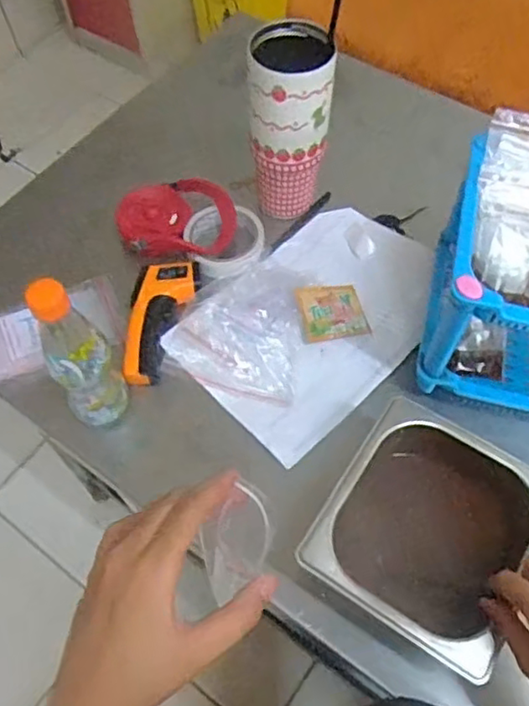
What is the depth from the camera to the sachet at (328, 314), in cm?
71.4
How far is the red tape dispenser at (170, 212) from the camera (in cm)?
77.2
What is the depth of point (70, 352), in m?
0.550
